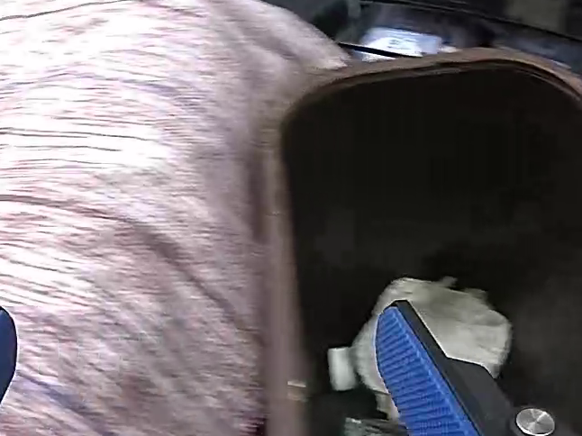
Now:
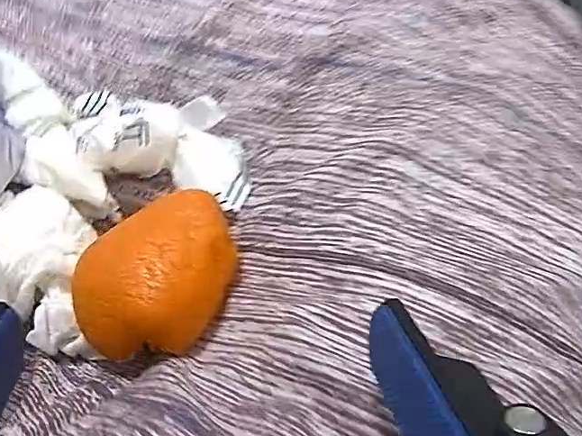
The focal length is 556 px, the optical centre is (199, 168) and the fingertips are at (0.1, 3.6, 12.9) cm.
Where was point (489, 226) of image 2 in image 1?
[54, 154]
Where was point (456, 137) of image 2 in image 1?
[44, 109]
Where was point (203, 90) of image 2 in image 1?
out of view
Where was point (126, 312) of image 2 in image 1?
out of view
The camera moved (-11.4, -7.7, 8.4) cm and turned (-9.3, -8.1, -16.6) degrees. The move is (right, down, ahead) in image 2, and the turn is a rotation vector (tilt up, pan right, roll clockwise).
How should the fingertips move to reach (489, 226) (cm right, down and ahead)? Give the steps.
Match in image 1: (54, 154)
Lens distortion: too large to triangulate
Depth ≈ 15.9 cm
Right of the camera ≈ 9.2 cm
Down from the camera ≈ 1.8 cm
Offset = (right, down, depth) − fingertips = (9.2, 1.8, 15.9) − (0.1, 3.6, 12.9) = (9.1, -1.8, 3.0) cm
Would closing now pinch that exact spot? no
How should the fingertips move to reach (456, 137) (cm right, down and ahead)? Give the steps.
Match in image 1: (44, 109)
Lens distortion: too large to triangulate
Depth ≈ 18.2 cm
Right of the camera ≈ 9.1 cm
Down from the camera ≈ -1.1 cm
Offset = (right, down, depth) − fingertips = (9.1, -1.1, 18.2) − (0.1, 3.6, 12.9) = (9.0, -4.7, 5.3) cm
Would closing now pinch that exact spot? no
